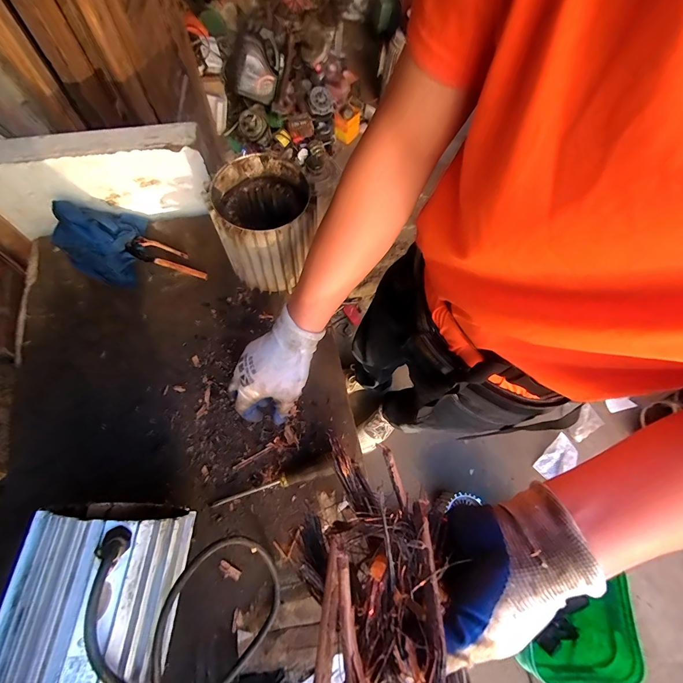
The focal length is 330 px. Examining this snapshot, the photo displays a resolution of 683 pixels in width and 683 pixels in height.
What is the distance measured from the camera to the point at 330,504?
1.455 ft

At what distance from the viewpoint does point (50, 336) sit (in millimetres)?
482

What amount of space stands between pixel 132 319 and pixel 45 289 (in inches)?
5.07

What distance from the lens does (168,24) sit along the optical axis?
74.5cm

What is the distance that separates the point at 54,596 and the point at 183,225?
51.7 cm

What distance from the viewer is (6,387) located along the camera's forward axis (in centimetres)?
60.5

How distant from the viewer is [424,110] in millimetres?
276

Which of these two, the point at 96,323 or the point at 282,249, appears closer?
the point at 282,249

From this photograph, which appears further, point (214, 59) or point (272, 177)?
point (214, 59)

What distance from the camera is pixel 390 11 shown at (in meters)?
1.21

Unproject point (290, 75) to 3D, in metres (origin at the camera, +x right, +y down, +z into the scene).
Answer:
(-0.184, -0.956, 1.189)

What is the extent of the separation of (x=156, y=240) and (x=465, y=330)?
1.676 ft

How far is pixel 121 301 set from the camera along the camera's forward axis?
525 millimetres

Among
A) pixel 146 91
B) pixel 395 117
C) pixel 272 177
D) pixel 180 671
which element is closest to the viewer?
pixel 395 117

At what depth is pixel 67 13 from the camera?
53.9cm

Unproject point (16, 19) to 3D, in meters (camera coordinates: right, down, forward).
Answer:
(-0.460, -0.456, 0.469)

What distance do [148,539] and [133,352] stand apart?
0.925 feet

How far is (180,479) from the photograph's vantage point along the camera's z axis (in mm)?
439

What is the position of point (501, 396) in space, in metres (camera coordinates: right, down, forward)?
(0.216, 0.074, 0.447)

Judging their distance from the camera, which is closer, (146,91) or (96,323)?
(96,323)

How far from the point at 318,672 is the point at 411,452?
1.08m

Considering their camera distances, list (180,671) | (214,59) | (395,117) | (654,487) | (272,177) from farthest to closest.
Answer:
(214,59), (272,177), (180,671), (395,117), (654,487)

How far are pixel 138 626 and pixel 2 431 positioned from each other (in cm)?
51.0
